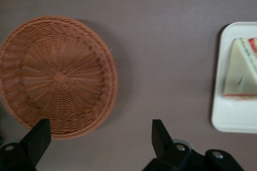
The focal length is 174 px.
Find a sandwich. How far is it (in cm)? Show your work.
Position in the image: (241, 70)
Opposite edges: (239, 38), (239, 98)
Size in the image = 98 - 38 = 60 px
Real size: about 14.1 cm
Depth = focal length * real size / size in the image = 174 * 14.1 / 60 = 40.9 cm
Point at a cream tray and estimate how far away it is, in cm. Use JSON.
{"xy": [230, 117], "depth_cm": 42.8}
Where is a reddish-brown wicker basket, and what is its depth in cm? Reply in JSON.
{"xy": [56, 75], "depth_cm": 43.6}
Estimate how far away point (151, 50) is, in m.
0.42
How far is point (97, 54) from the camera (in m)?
0.41
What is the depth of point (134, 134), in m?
0.46
